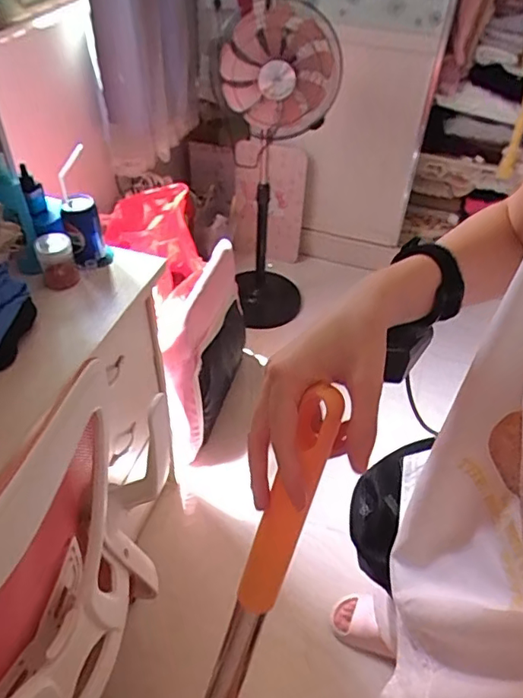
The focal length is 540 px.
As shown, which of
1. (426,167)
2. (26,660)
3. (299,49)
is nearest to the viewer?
(26,660)

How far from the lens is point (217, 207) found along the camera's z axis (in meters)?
2.068

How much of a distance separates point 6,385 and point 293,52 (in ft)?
3.503

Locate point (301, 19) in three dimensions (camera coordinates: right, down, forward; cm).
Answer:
(10.3, -84.7, 141.2)

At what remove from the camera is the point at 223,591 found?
1.544 metres

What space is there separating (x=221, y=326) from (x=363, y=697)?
998 millimetres

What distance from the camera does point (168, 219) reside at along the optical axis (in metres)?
1.571

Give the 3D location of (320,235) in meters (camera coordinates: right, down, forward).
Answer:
(0.235, -0.452, 2.173)

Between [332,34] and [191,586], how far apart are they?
1.531m

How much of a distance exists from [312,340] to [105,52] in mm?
1409

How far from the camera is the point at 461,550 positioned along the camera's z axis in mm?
422

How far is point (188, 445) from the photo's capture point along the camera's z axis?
153.7 cm

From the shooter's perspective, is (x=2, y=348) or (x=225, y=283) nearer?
(x=2, y=348)

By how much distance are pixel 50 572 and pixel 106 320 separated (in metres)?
0.399

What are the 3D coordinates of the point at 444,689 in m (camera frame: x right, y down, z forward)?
(0.135, 0.251, 0.392)

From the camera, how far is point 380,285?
359 mm

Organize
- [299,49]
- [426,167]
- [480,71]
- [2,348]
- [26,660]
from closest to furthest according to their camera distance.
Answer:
[26,660], [2,348], [299,49], [480,71], [426,167]

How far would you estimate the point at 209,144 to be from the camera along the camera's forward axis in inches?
91.41

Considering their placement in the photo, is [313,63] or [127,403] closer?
[127,403]

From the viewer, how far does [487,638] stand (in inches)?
13.58

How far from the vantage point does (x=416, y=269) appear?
379mm

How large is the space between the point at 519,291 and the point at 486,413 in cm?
9.8
